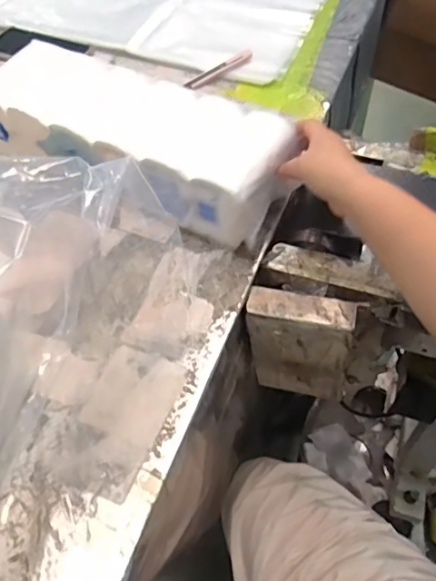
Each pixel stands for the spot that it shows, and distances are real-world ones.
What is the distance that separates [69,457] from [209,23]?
0.691 m

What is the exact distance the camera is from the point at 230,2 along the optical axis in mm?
866

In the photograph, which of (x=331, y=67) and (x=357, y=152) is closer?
(x=357, y=152)

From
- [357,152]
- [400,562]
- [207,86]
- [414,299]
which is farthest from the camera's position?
[207,86]

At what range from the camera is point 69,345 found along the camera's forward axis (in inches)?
20.40

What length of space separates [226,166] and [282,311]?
160 millimetres

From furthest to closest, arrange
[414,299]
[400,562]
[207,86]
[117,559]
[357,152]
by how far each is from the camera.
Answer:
[207,86] > [357,152] > [400,562] > [414,299] > [117,559]

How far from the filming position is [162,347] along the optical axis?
0.516 meters

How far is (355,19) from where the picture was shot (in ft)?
2.826

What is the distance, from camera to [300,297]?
1.772ft

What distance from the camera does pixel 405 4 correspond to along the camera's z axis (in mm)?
1058

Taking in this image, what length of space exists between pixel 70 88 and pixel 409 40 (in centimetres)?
86.5

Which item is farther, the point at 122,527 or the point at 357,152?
the point at 357,152

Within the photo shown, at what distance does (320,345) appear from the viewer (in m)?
0.562

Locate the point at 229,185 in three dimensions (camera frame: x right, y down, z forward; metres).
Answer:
(0.011, -0.104, 0.510)

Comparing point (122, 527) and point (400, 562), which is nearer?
point (122, 527)

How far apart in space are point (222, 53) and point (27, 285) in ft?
1.531

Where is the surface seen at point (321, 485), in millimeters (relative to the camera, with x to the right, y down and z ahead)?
(135, 253, 695)

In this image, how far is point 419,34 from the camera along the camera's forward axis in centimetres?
111.0

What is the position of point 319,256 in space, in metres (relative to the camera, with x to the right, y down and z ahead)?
(0.111, -0.037, 0.561)

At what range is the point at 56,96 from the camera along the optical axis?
23.79 inches

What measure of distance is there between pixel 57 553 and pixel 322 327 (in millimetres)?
300

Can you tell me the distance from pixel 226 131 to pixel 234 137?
1.5 cm
